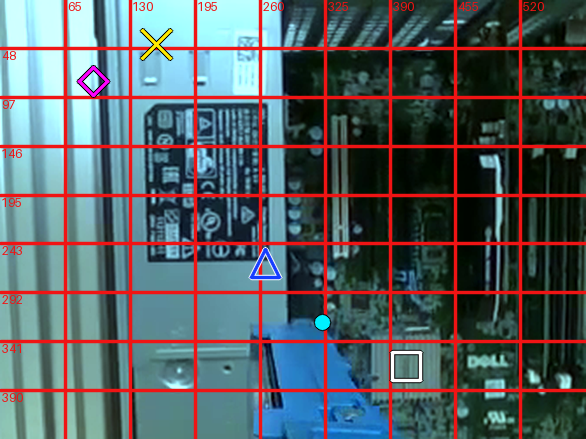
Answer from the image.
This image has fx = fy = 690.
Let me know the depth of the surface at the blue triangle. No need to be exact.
Looks like 28 centimeters.
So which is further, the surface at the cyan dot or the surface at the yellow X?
That's the surface at the cyan dot.
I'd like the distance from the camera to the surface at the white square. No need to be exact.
It's about 43 centimeters away.
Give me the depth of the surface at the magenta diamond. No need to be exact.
About 44 centimeters from the camera.
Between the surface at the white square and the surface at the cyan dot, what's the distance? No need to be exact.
Around 6 centimeters.
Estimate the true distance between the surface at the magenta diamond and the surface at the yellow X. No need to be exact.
Somewhere around 18 centimeters.
